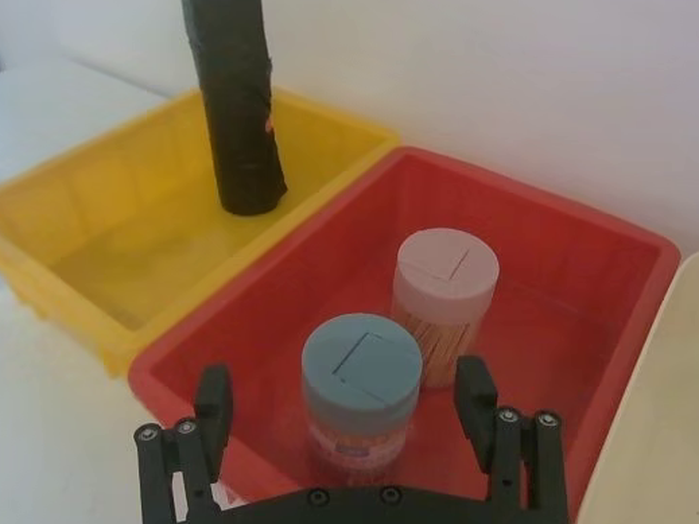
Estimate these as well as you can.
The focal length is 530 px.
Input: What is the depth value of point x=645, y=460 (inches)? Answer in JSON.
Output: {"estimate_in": 10.7}
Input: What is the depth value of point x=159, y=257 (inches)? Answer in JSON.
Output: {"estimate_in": 14.8}
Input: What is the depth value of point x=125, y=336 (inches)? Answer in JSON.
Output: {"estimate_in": 9.4}
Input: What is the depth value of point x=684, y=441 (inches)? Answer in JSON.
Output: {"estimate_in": 11.1}
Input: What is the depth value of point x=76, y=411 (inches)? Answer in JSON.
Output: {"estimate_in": 11.3}
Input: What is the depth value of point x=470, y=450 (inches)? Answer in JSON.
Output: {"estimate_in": 10.8}
